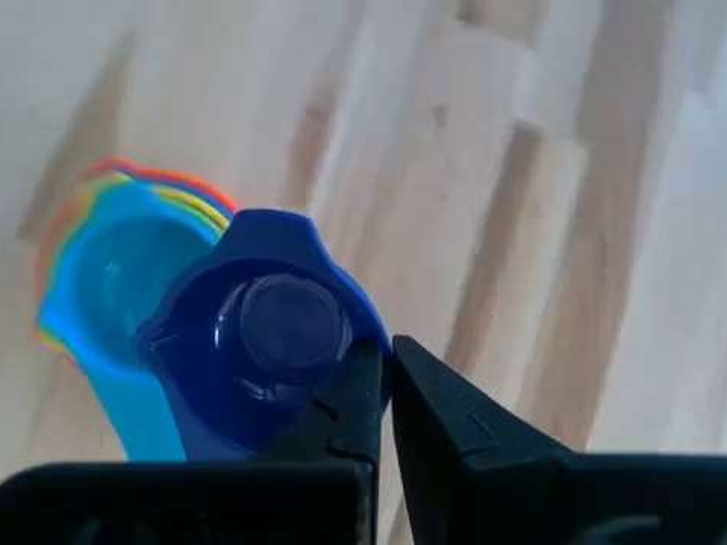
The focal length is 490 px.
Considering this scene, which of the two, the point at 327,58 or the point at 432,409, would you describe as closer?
the point at 432,409

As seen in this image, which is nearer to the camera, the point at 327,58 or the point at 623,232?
the point at 327,58

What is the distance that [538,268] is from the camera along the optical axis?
0.851ft

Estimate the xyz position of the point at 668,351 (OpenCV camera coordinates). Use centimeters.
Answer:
(16.3, 4.3, 27.0)

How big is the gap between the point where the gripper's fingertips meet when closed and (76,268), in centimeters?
11.5

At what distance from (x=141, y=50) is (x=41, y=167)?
73mm

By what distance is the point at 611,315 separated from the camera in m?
0.27

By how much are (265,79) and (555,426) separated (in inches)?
9.05

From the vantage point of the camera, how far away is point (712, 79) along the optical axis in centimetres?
27.8

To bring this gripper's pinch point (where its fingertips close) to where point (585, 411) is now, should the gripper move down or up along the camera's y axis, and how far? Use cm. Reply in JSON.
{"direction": "down", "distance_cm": 5.4}

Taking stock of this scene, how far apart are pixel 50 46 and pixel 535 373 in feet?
0.95

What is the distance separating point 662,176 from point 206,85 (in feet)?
0.80

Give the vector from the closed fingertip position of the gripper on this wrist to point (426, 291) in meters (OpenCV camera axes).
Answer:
(0.026, -0.009, 0.140)

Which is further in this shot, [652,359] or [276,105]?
[652,359]

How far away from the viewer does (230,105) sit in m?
0.24

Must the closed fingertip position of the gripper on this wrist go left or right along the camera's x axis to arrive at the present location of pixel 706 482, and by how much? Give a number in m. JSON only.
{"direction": "right", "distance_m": 0.019}

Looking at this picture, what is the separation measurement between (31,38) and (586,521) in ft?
0.94

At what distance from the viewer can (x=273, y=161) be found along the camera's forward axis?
0.786 feet

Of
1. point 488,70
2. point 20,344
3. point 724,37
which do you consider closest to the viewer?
point 20,344

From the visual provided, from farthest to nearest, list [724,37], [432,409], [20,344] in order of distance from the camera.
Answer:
[724,37] > [20,344] > [432,409]

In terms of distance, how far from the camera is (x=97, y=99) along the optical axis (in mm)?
227

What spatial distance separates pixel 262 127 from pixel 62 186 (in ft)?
0.32

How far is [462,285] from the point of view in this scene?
0.25m

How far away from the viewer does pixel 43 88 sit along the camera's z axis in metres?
0.22

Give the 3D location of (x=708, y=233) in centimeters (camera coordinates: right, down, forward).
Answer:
(18.8, -2.1, 27.5)

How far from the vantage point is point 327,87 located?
0.24m

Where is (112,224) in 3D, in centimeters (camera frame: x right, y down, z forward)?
(-8.4, -1.6, 16.0)
